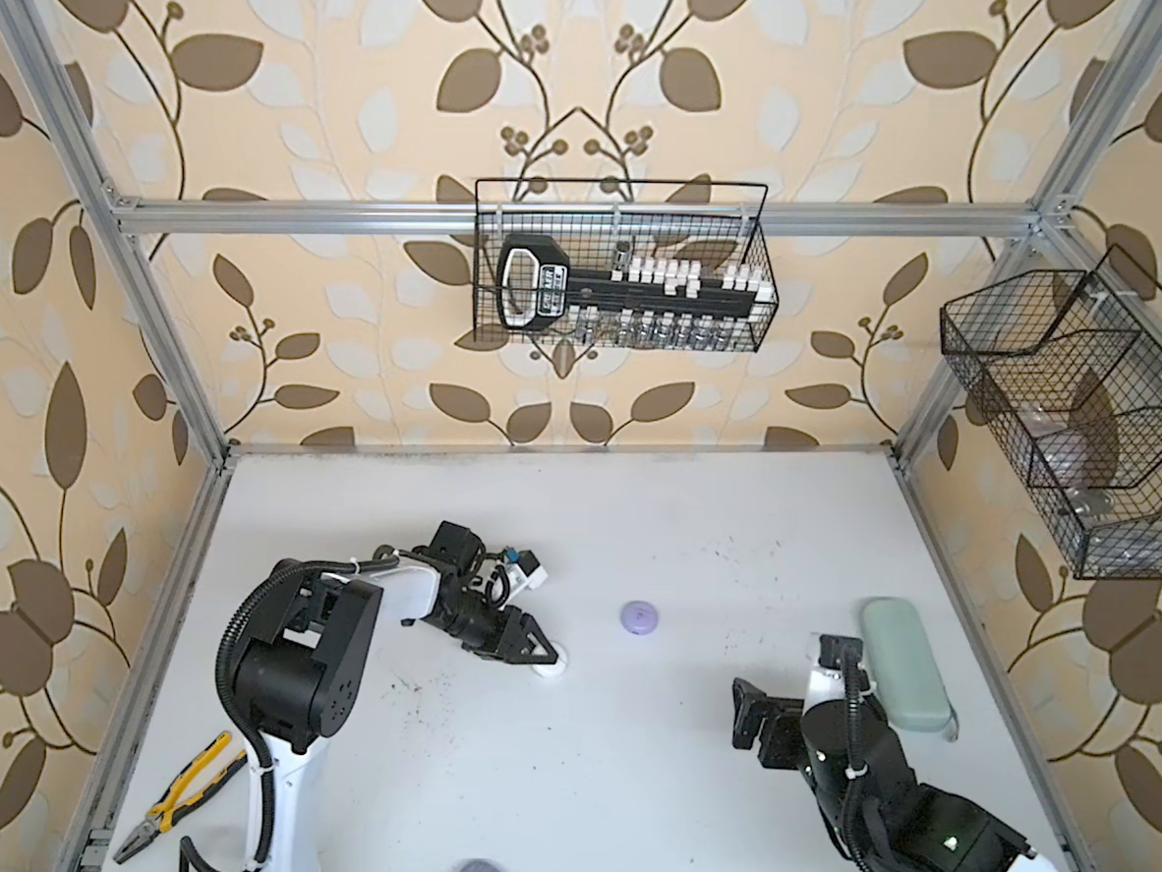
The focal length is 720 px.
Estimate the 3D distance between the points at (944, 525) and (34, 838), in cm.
134.1
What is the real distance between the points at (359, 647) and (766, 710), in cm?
39.9
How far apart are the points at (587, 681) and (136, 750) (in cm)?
58.8
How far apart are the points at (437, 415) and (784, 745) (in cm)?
75.9
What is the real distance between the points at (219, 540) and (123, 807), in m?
0.41
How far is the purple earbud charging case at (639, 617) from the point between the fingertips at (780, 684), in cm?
24.5
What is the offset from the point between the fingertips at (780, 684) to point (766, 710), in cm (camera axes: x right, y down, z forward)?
-4.4, 0.6, -8.4
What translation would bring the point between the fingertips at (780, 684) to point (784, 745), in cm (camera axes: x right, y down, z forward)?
-2.8, 3.9, -9.1
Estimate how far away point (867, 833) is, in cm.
57.5
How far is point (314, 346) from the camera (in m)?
1.10
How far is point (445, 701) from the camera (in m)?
0.94
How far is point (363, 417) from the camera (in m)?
1.22
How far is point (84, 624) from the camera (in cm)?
91.1
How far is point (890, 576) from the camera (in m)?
1.07
